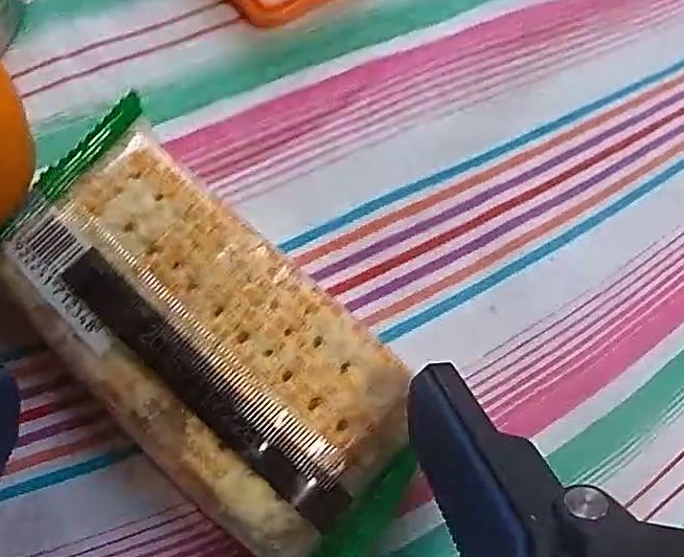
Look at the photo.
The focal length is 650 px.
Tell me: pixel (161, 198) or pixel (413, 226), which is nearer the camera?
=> Between pixel (161, 198) and pixel (413, 226), the one that comes first in depth is pixel (161, 198).
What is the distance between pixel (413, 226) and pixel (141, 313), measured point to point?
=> The distance of pixel (413, 226) from pixel (141, 313) is about 3.0 inches.
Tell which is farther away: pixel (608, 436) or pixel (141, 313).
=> In this photo, of pixel (608, 436) and pixel (141, 313), the more distant one is pixel (608, 436).
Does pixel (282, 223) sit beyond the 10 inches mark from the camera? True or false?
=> false
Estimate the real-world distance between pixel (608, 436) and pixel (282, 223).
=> The distance of pixel (608, 436) from pixel (282, 223) is about 4.1 inches.
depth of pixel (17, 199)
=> Pixel (17, 199) is at a depth of 4.8 inches.
